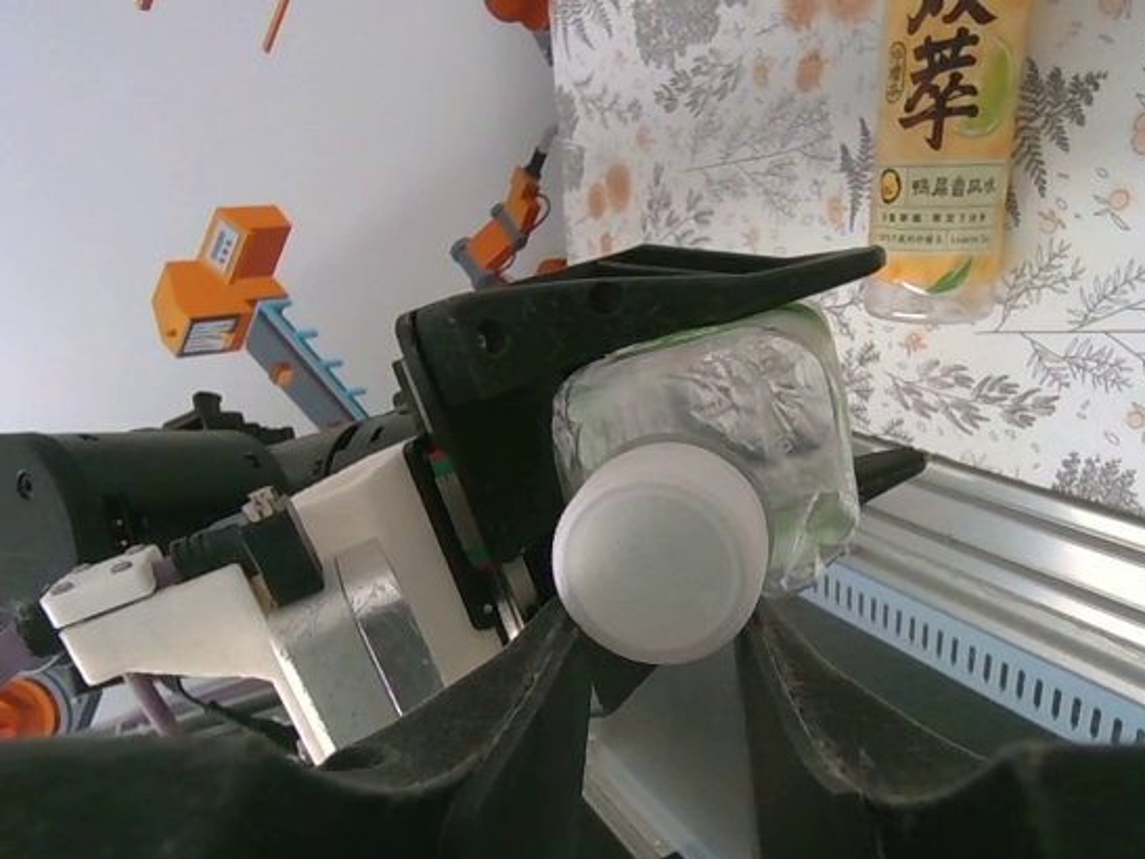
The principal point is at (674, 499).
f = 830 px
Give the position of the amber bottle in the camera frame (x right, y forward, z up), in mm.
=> 121, 355, 162
